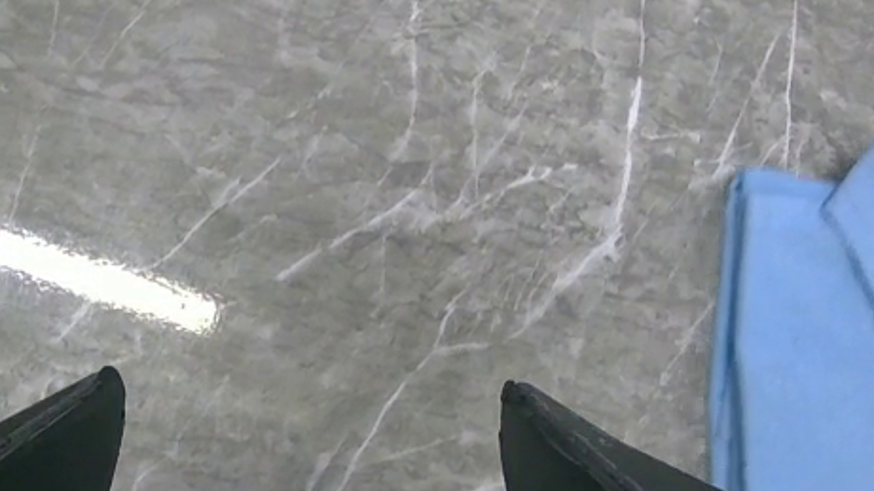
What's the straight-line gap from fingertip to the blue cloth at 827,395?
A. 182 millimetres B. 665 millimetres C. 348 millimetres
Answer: C. 348 millimetres
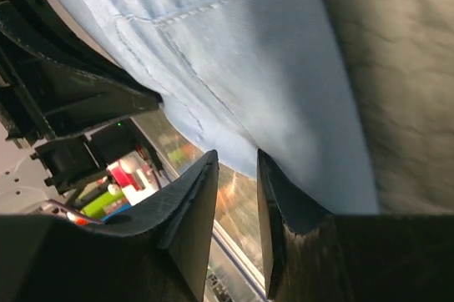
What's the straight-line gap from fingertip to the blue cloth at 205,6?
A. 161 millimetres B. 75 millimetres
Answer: B. 75 millimetres
